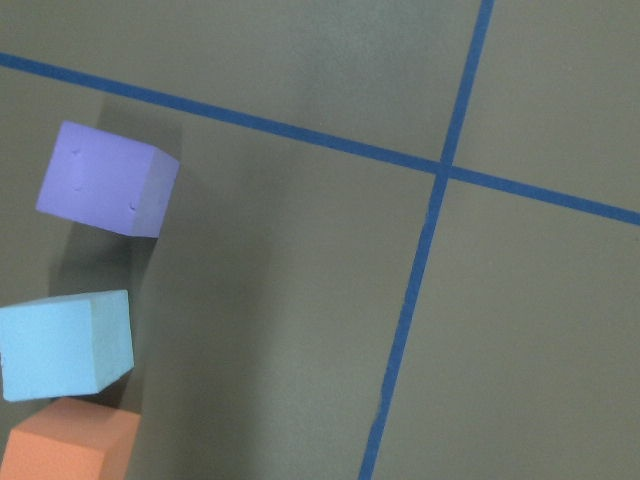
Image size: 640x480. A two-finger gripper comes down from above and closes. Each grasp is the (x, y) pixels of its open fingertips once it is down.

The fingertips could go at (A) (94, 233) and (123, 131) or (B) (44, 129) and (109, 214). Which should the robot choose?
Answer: A

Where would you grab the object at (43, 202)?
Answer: [[90, 232], [133, 133]]

